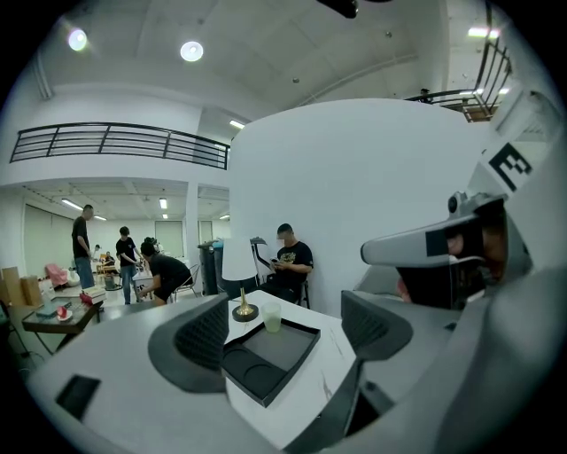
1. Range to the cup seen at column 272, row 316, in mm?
424 millimeters
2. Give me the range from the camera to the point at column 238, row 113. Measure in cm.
326.9 centimeters
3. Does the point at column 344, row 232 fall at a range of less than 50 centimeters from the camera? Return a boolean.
false
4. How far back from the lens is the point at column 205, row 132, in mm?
3885 millimeters
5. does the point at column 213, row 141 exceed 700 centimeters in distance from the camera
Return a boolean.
false
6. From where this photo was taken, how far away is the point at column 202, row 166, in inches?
103.1 inches
